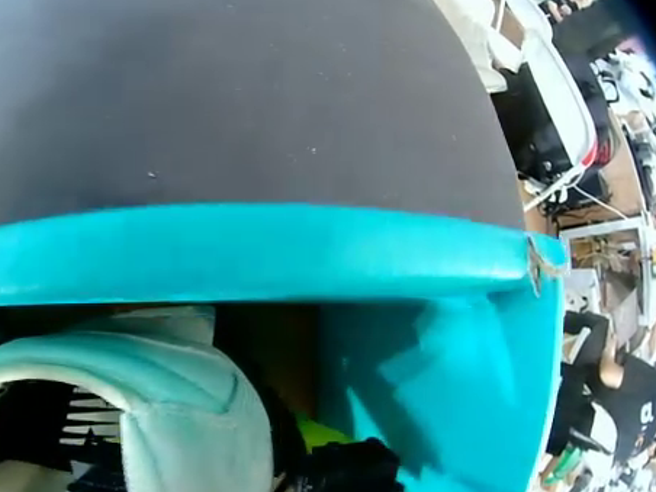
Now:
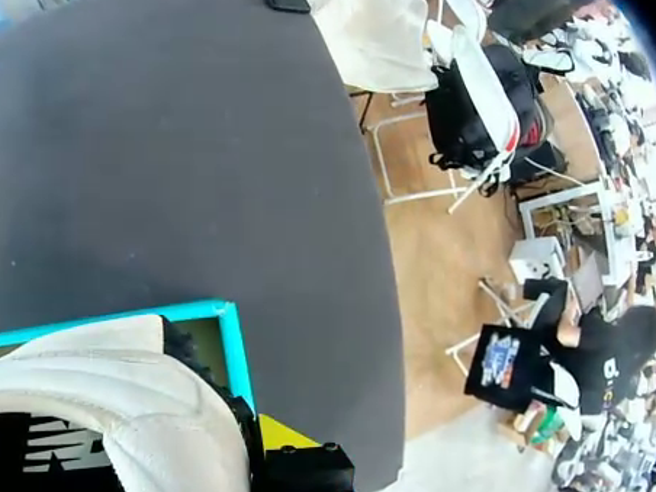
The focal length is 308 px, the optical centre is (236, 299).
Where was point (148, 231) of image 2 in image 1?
[190, 136]
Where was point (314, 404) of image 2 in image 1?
hidden
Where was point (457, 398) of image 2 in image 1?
hidden
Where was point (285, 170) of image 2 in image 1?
[414, 97]
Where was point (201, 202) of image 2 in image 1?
[291, 105]
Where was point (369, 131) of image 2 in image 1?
hidden
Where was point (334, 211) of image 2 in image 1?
[477, 171]
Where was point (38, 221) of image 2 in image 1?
[6, 122]
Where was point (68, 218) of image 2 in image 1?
[52, 113]
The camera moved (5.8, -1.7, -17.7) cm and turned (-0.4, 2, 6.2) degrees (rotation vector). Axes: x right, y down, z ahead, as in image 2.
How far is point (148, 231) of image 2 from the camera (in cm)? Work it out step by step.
Match in image 1: (190, 136)
Lens distortion: too large to triangulate
Depth ≈ 34.0 cm
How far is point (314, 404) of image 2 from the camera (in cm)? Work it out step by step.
Match in image 1: hidden, so can't triangulate
Depth ≈ 36.1 cm
